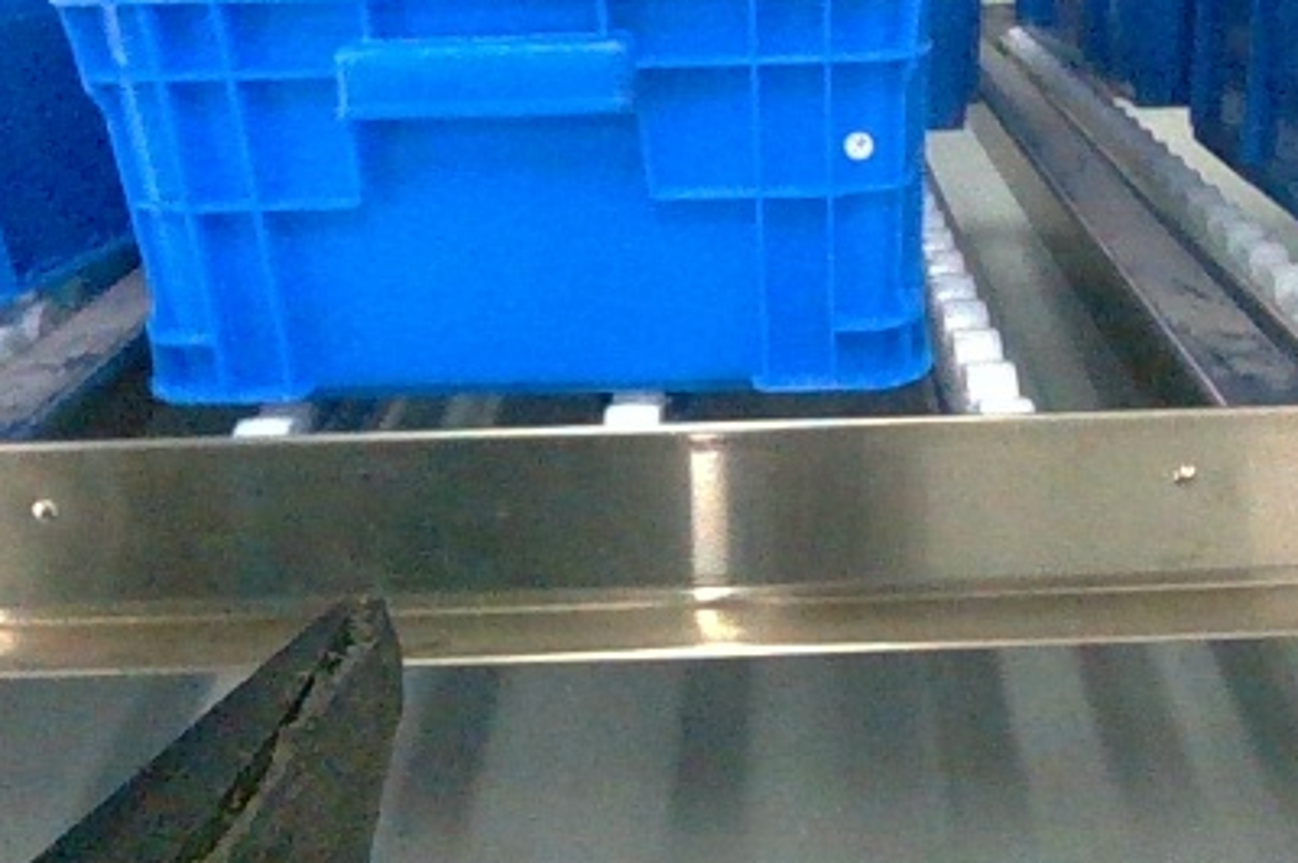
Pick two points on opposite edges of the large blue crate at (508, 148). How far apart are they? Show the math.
Actual size ≈ 29.6 cm
Edge pixels: (118, 157), (919, 139)
Size in the image = √((919 - 118)² + (157 - 139)²) = 801 px
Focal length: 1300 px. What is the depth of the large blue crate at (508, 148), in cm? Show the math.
Distance = focal length × actual size / size in the image = 1300 × 29.6 / 801 = 48.0 cm
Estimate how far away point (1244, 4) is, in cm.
79.5
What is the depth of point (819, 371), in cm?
50.7
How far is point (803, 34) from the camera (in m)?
0.451
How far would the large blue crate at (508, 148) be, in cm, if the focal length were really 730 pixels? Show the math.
Distance = focal length × actual size / size in the image = 730 × 29.6 / 801 = 27.0 cm
